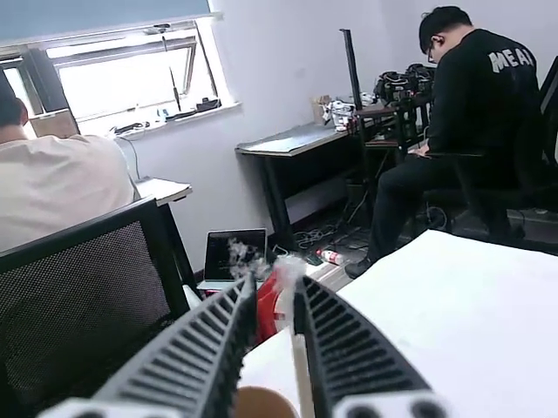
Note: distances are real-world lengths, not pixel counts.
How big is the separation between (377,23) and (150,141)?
1.80 metres

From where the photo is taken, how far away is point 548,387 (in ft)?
1.30

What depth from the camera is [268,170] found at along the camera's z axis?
232.9cm

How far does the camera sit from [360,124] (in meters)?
2.12

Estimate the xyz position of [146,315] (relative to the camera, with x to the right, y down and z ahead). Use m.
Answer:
(-0.257, 0.205, 0.763)

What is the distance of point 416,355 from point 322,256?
1.76 m

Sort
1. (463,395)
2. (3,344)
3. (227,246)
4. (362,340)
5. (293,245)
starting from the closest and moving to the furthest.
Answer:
1. (362,340)
2. (463,395)
3. (3,344)
4. (227,246)
5. (293,245)

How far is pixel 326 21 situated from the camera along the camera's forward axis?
8.466 ft

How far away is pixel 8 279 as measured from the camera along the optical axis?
1.837 feet

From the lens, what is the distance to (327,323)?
4.09 inches

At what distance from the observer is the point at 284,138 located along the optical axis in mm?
2358

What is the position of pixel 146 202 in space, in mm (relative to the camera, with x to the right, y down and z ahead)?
(-225, -12, 667)

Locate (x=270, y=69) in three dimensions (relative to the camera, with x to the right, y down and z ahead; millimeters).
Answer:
(-57, -868, 2433)

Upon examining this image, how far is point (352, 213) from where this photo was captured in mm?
2550

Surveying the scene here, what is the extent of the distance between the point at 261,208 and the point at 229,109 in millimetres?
639

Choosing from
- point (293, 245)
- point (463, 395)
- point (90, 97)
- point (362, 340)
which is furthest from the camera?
point (293, 245)

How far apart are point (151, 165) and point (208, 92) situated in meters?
0.56

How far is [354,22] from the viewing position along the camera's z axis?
268.0 centimetres

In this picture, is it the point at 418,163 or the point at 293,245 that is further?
the point at 293,245

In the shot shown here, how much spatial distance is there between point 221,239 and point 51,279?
852 mm

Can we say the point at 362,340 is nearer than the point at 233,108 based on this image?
Yes

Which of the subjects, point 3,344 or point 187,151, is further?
point 187,151

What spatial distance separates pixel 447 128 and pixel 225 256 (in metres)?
0.95
